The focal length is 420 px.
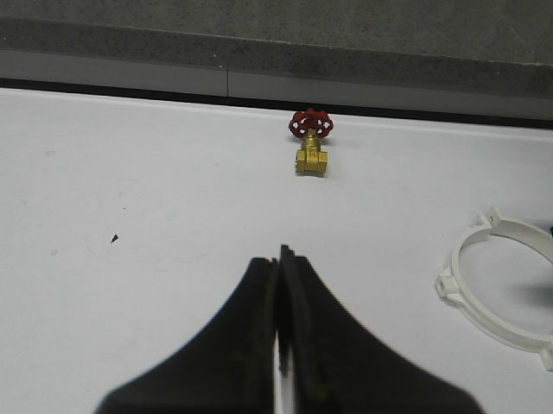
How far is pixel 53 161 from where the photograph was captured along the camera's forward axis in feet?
1.519

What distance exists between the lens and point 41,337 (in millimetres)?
328

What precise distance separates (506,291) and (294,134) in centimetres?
27.7

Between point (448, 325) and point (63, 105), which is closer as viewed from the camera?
point (448, 325)

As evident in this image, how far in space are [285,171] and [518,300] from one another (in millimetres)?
259

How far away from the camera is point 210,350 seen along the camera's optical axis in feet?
0.239

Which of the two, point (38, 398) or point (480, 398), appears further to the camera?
point (480, 398)

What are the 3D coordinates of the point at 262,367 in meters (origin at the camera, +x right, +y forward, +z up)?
(-0.002, 0.068, -0.029)

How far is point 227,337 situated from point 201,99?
20.36 inches

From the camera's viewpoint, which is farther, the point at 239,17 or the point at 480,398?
the point at 239,17

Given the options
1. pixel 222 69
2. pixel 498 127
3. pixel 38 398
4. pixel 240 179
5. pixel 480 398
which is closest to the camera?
pixel 38 398

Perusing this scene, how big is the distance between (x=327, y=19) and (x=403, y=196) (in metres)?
0.252

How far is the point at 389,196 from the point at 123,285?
0.932 ft

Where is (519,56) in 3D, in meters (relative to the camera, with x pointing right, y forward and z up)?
(0.289, 0.508, 0.157)

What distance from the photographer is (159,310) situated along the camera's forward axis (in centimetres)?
35.0

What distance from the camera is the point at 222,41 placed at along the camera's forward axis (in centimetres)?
49.7

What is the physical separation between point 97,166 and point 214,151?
128mm

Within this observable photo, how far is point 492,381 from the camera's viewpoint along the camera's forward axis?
32.9cm

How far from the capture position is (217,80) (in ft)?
1.785

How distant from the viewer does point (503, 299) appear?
383 mm

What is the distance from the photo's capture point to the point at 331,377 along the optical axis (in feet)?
0.209

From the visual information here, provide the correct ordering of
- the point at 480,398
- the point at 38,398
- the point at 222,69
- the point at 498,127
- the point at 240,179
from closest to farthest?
1. the point at 38,398
2. the point at 480,398
3. the point at 240,179
4. the point at 222,69
5. the point at 498,127

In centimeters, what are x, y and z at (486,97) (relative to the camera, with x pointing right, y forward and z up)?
(26.9, 54.8, 11.6)
